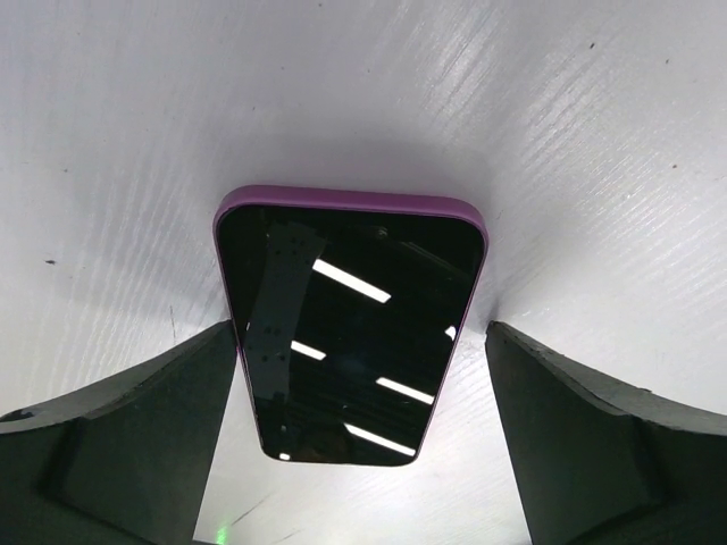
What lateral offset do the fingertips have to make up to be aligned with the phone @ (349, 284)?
0.003 m to the left
